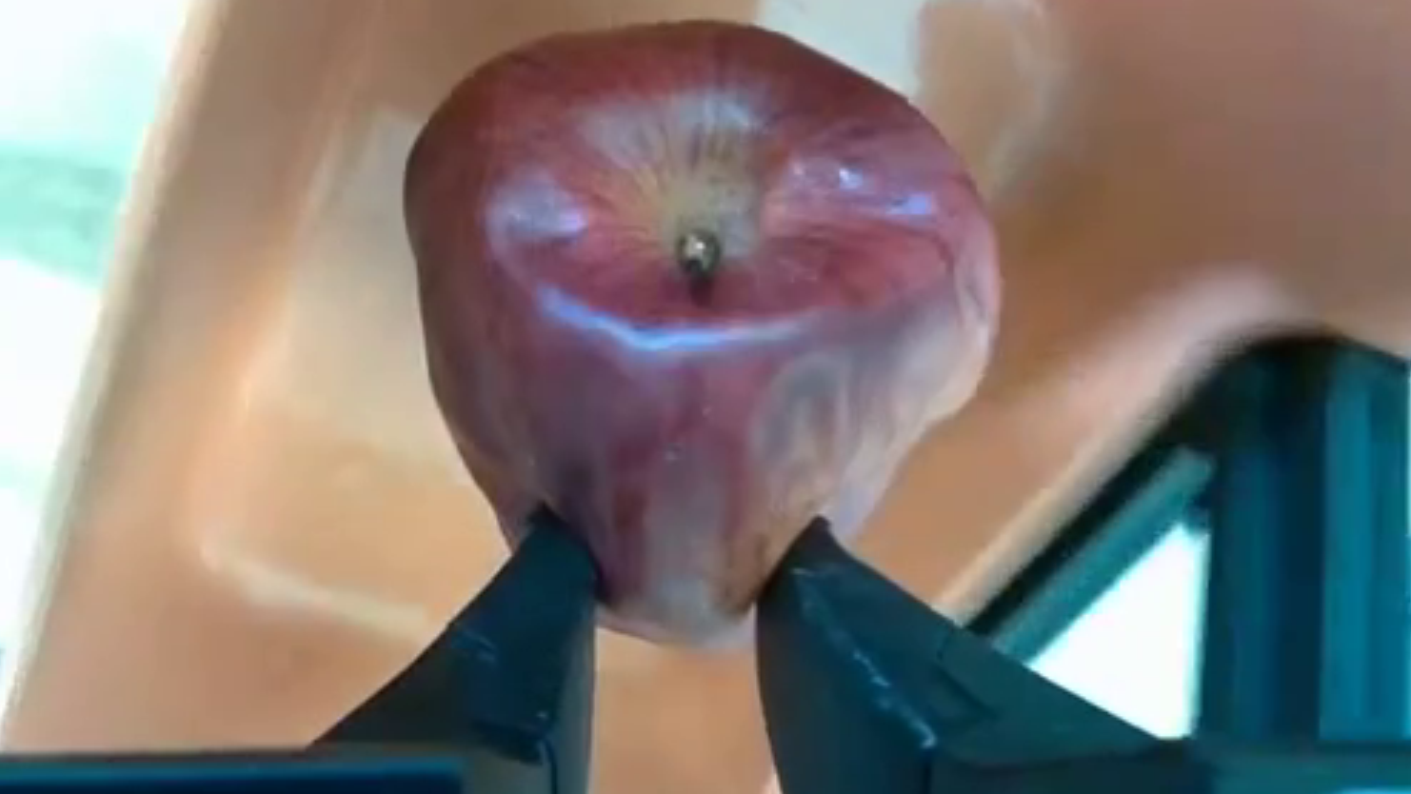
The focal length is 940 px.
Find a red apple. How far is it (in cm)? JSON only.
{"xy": [704, 232], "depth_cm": 9.5}
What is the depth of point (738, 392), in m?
0.09
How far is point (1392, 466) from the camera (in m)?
0.14
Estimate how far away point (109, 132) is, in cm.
15.9
